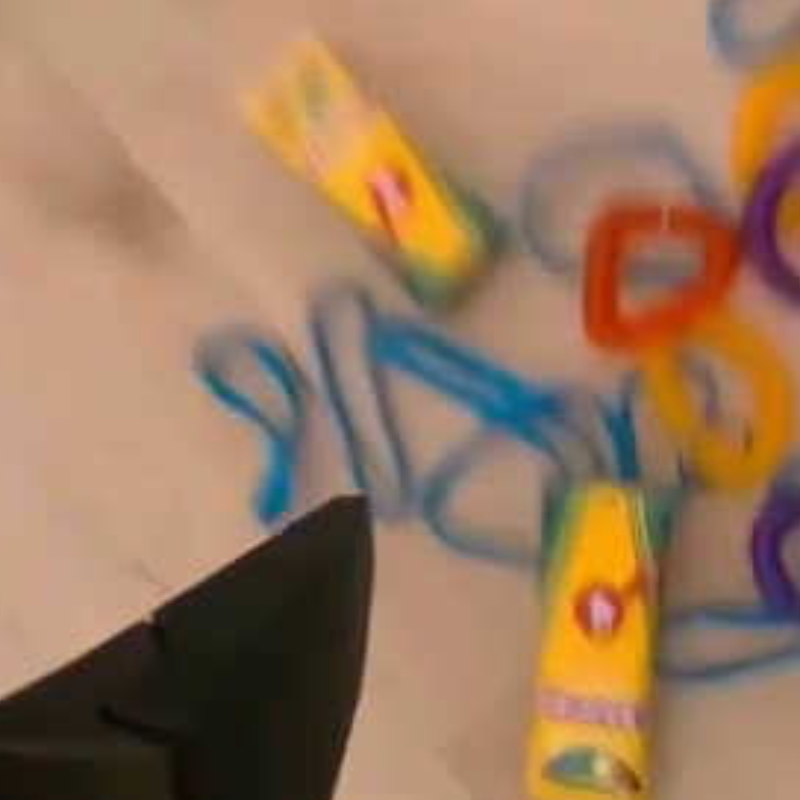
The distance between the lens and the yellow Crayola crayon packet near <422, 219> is 11.9 in.
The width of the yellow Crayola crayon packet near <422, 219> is 1.2 in.
